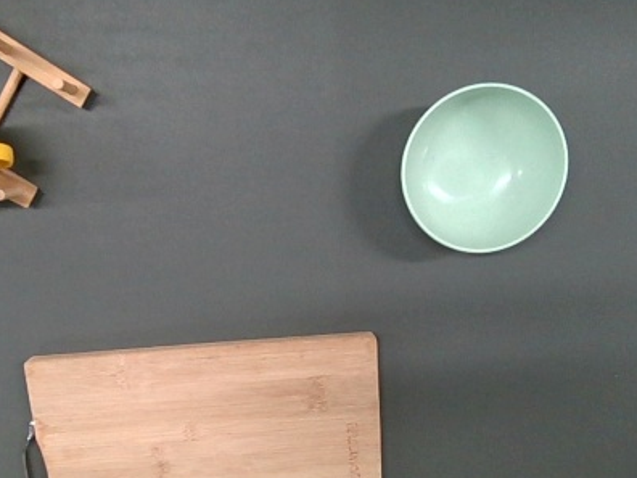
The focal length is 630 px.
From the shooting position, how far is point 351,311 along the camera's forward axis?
1.927 feet

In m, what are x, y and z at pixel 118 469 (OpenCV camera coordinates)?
(-0.194, 0.223, 0.570)

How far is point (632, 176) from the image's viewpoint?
598 millimetres

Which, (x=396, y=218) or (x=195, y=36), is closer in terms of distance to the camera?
(x=195, y=36)

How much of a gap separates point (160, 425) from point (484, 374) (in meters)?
0.315

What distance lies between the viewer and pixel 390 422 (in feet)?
1.984

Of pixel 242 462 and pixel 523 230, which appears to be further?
pixel 242 462

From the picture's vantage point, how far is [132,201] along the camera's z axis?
55.4 centimetres

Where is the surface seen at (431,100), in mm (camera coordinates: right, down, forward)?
(96, -119, 571)

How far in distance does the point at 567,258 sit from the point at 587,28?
0.651 ft

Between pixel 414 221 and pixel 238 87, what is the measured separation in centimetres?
19.6

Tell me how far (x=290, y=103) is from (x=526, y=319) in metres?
0.297

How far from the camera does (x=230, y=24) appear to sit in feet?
1.788

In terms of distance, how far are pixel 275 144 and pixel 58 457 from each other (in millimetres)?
363

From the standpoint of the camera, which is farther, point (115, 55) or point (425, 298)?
point (425, 298)

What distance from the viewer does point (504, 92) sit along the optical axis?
535 mm

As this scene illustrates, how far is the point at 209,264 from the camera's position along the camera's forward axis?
56.8cm

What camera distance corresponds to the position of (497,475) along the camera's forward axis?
624 mm

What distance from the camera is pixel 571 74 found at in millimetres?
581

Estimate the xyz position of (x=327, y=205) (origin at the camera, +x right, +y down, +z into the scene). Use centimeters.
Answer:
(0.6, -2.9, 57.3)

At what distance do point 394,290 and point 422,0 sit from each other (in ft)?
0.822
